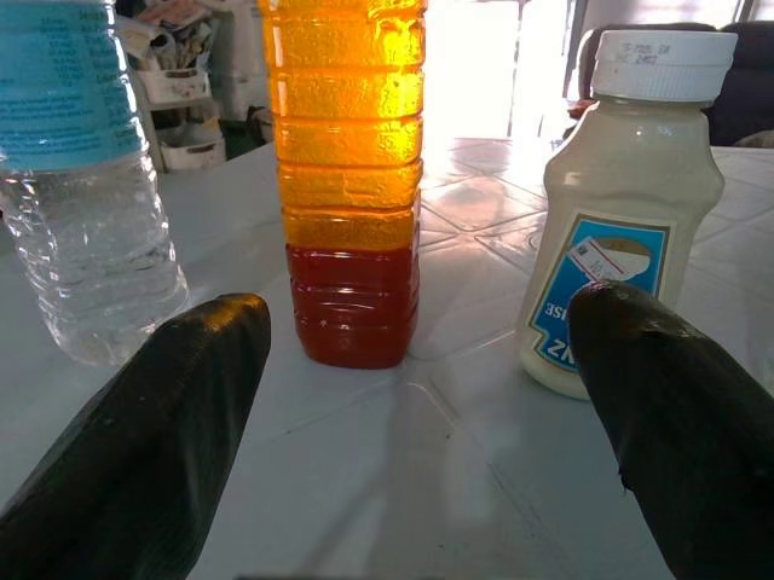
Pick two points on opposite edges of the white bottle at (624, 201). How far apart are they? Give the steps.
Physical size ≈ 13.3 cm
Edge pixels: (547, 387), (696, 31)
Apparent size = sqrt((696 - 547)^2 + (387 - 31)^2) = 386 px
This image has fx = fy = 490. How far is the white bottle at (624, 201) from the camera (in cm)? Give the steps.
Distance from the camera = focal length * physical size / apparent size = 490 * 13.3 / 386 = 16.9 cm
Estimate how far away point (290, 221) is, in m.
0.196
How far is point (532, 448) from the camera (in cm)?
18.7
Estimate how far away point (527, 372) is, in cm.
22.8
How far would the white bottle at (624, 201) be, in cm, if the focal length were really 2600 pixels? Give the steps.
Distance from the camera = focal length * physical size / apparent size = 2600 * 13.3 / 386 = 89.6 cm
